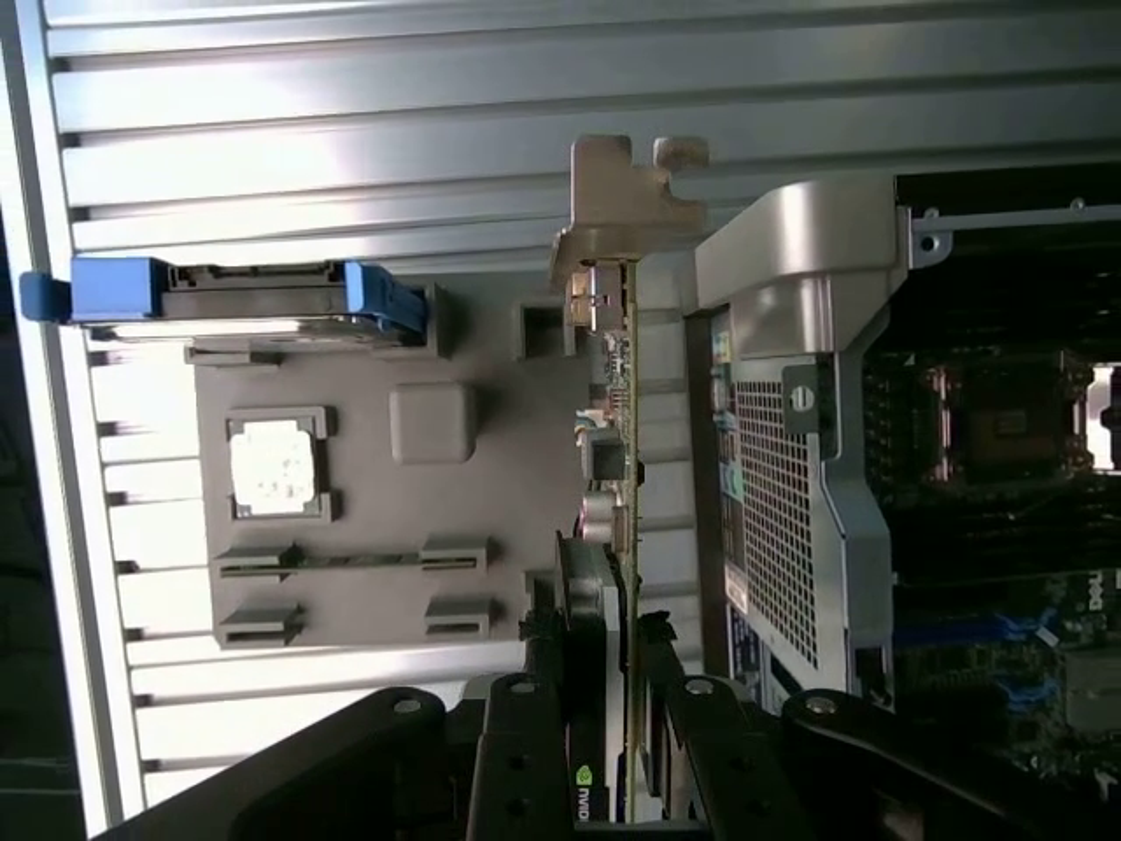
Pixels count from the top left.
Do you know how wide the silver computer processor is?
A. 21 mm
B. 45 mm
B
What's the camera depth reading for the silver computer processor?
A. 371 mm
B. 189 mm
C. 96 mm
A
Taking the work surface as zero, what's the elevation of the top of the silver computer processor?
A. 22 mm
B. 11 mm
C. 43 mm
A
